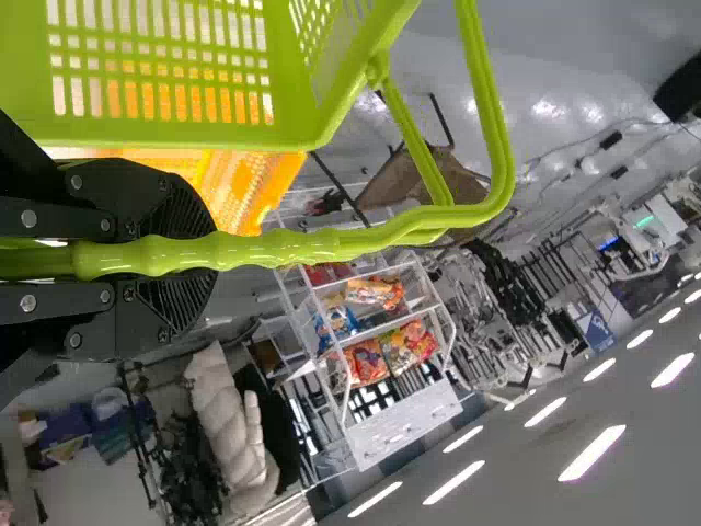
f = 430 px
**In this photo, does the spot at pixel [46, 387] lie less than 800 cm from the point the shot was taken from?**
Yes.

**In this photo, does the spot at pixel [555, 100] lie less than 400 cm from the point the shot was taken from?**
Yes.

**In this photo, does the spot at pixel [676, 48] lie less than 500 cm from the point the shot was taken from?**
Yes.

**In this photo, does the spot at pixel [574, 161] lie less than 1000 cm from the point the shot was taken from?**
Yes.

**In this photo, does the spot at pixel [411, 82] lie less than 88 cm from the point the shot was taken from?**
No.

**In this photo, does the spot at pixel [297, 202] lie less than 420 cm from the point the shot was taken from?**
Yes.

